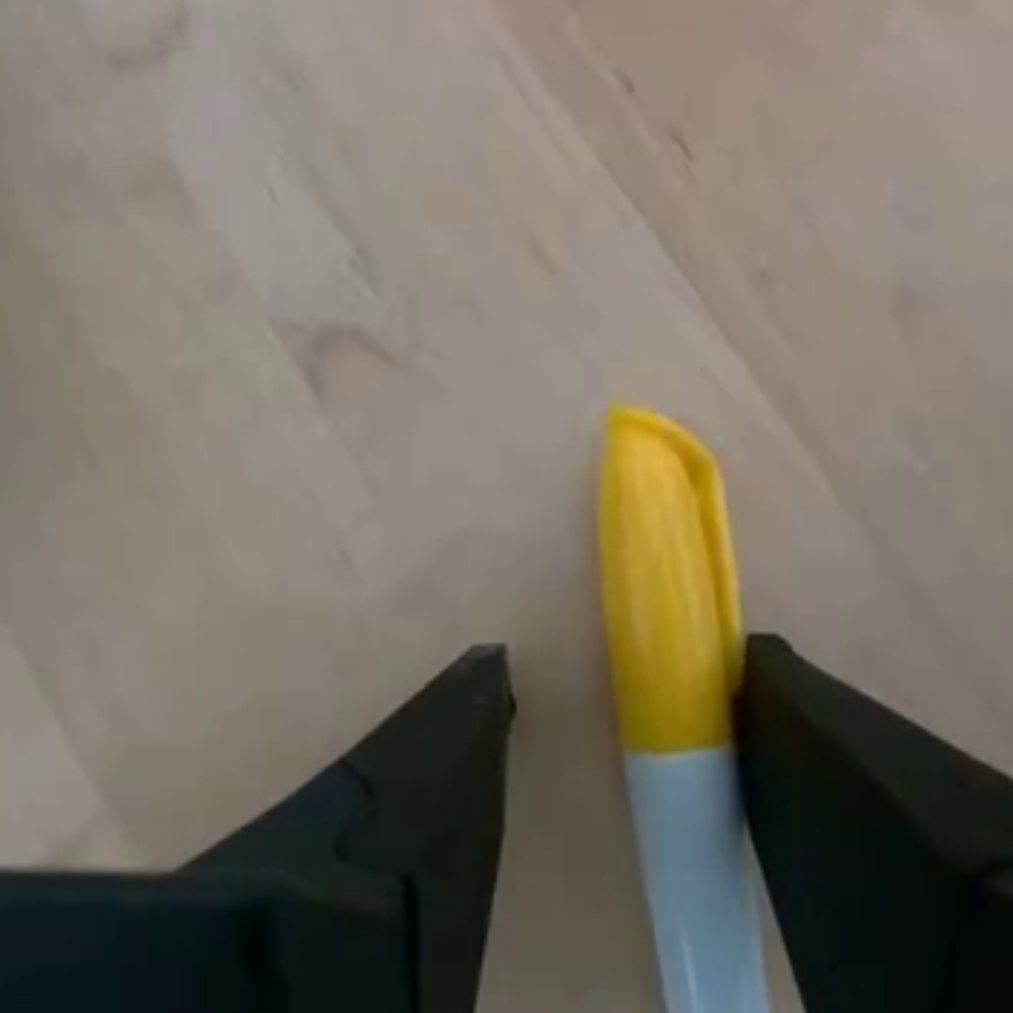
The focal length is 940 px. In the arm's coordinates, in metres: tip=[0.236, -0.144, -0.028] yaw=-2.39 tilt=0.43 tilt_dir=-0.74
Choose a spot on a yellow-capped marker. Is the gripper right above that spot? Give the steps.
Yellow-capped marker: pixel (667, 621)
Going straight down, the gripper lands at: (610, 678)
Offset right in the picture ≈ 0.004 m
Offset up in the picture ≈ 0.007 m
Picture right, in the arm's axes = (cos(yaw), sin(yaw)) = (cos(-2.39), sin(-2.39)) = (-0.731, -0.683)
Picture up, in the arm's axes = (-sin(yaw), cos(yaw)) = (0.683, -0.731)
Move = offset right × picture right + offset up × picture up = 0.004 × (-0.731, -0.683) + 0.007 × (0.683, -0.731) = (0.002, -0.008) m
Target = tip + move = (0.236, -0.144) + (0.002, -0.008) = (0.238, -0.152) m
Length of the move = √(0.002² + (-0.008)²) = 0.008 m
Lined up (within 0.02 m)? 0.008 < 0.02, so yes
